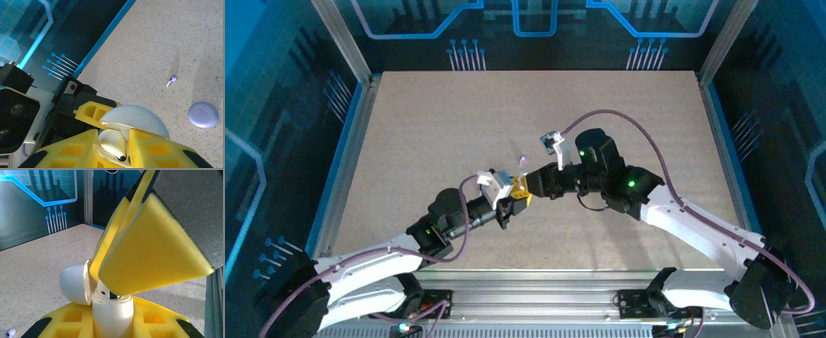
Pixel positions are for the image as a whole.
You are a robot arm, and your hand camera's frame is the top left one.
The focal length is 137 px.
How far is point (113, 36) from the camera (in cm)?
59.3
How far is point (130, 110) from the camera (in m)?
0.09
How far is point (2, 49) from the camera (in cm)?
52.7
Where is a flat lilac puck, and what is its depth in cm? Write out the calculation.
Pixel: (203, 114)
Endpoints: (203, 101), (203, 128)
Size in the image = 128 − 101 = 27 px
Actual size ≈ 4.9 cm
Depth = focal length × actual size / size in the image = 137 × 4.9 / 27 = 24.9 cm
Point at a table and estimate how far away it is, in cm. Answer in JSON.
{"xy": [167, 42], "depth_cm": 39.6}
